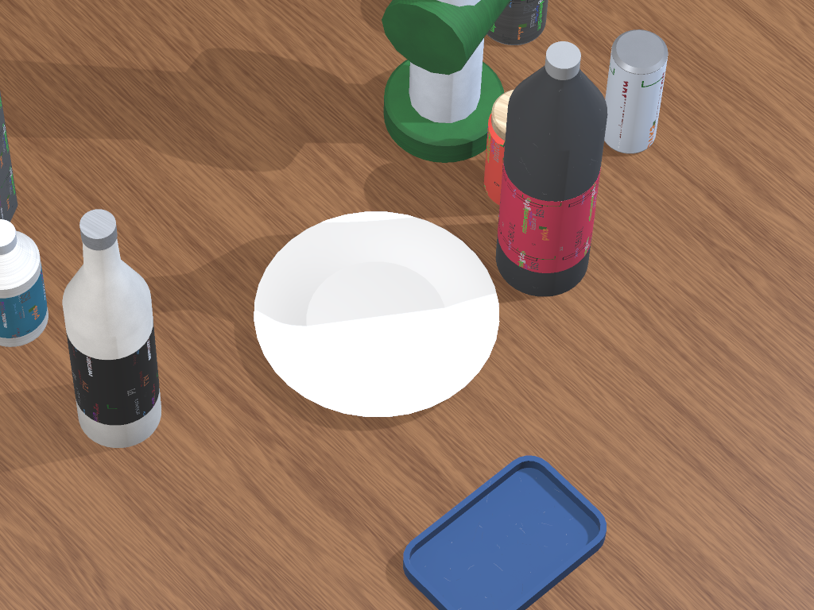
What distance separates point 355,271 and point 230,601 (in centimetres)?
36.3

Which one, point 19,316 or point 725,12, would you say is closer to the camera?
point 19,316

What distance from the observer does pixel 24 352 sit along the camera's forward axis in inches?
107.59

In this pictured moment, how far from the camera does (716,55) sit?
9.646 ft

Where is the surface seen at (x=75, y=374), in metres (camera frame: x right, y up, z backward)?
(-0.292, -0.061, -2.608)

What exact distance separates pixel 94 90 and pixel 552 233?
0.507 m

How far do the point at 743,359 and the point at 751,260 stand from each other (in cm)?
11.2

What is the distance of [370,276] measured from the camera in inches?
109.52

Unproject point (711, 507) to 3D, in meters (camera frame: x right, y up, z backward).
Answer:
(0.274, -0.182, -2.658)

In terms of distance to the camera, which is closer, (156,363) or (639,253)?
(156,363)

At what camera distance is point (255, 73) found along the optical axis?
2.916 metres

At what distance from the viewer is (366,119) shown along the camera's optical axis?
2887mm

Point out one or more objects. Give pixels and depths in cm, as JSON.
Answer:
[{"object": "plate", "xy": [376, 314], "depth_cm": 275.9}, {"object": "bottle", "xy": [111, 341], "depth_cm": 252.9}]

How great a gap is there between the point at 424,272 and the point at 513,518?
274mm

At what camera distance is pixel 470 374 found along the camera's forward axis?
8.892ft

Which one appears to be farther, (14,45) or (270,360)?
(14,45)

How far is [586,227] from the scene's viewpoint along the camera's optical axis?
271.2 centimetres

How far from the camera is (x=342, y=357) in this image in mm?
2732
